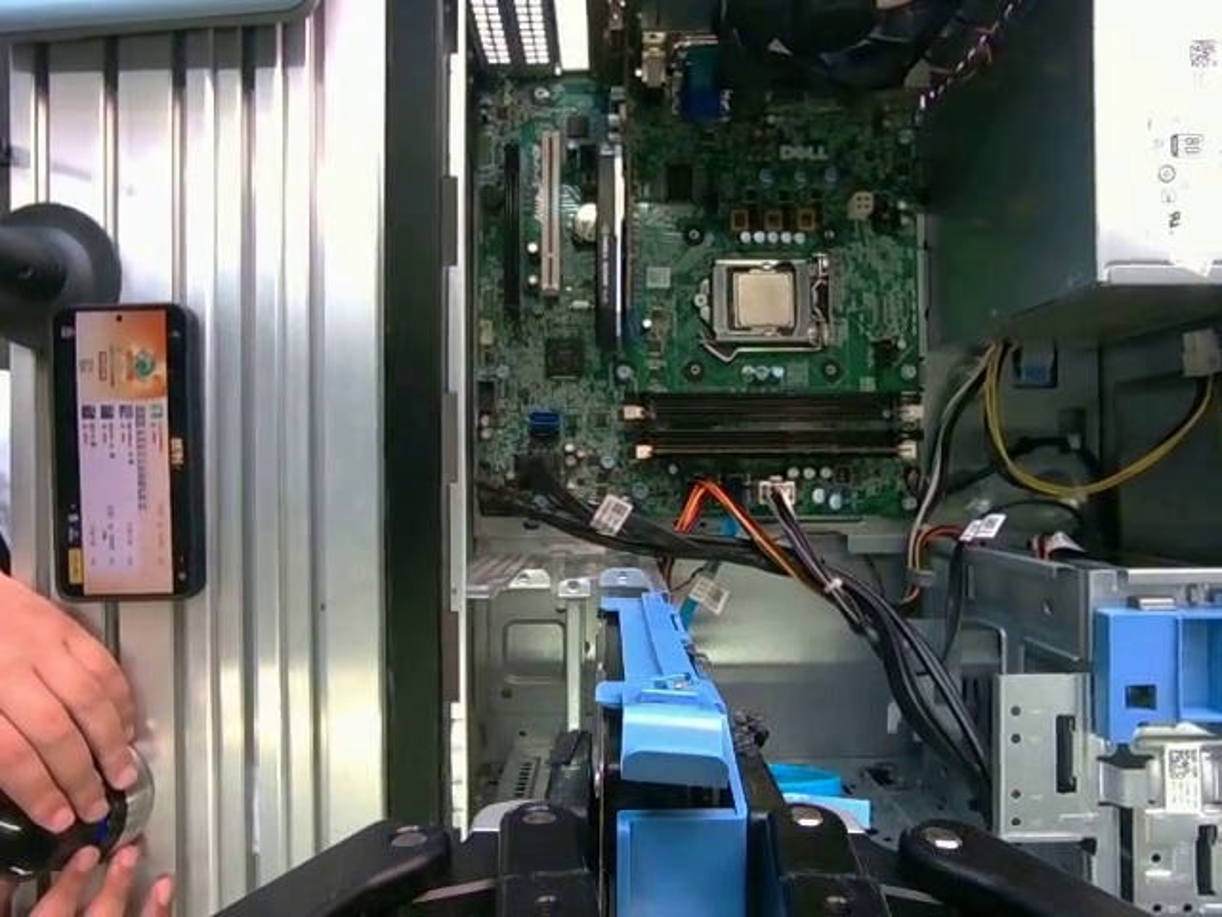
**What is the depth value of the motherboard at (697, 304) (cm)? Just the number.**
41.3

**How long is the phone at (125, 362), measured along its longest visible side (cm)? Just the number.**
16.4

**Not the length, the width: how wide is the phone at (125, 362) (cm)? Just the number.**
8.3

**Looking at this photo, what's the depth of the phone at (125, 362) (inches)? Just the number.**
16.4

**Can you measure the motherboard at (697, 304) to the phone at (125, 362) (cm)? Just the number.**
32.0

